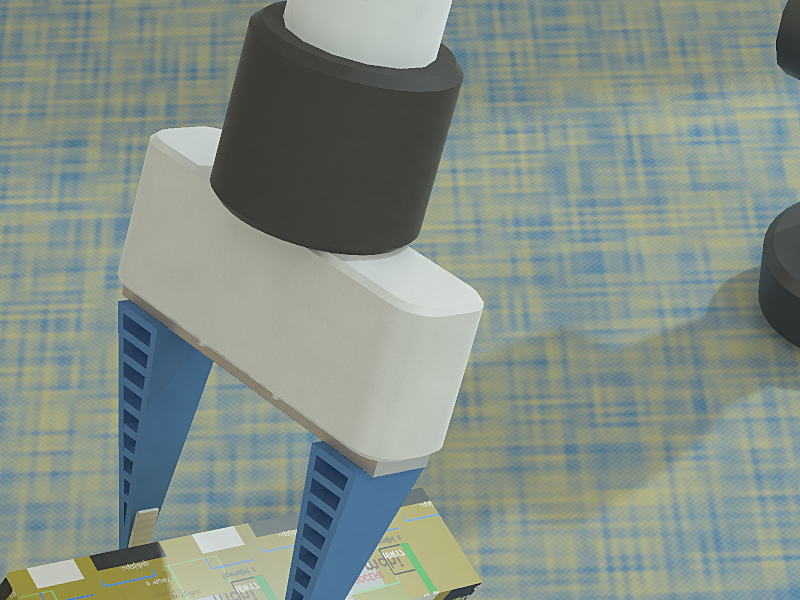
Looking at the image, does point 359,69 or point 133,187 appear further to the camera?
point 133,187

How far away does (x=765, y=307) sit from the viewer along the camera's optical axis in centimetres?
119.1

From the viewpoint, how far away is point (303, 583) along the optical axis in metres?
0.82

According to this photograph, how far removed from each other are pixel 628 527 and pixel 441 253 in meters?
0.18

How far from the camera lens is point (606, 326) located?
1197 mm

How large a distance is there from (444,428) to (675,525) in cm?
34.0

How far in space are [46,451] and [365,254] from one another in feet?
1.28

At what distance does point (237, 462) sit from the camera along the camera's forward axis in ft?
3.74

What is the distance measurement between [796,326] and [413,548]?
33.8cm

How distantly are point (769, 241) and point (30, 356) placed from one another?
31.6cm

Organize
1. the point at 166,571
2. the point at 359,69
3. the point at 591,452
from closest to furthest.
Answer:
the point at 359,69, the point at 166,571, the point at 591,452

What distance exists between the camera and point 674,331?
3.917 ft

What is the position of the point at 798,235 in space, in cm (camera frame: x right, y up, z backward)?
(16.8, 2.7, -118.5)

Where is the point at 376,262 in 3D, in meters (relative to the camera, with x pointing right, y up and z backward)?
(-0.007, 0.010, -0.786)

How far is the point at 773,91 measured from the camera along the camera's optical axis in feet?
4.30

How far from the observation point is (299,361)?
79.4 cm

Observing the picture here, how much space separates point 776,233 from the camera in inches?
46.71

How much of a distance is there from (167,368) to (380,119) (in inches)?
5.05

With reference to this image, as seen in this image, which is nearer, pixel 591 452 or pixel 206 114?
pixel 591 452

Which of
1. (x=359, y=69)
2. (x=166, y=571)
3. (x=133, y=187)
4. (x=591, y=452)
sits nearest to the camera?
(x=359, y=69)

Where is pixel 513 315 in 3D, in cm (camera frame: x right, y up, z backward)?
(4.9, -0.7, -120.2)

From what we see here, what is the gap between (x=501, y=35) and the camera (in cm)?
134.3
